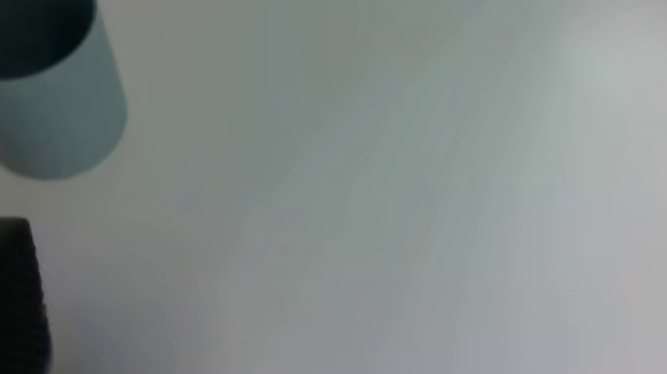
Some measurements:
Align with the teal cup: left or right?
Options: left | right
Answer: left
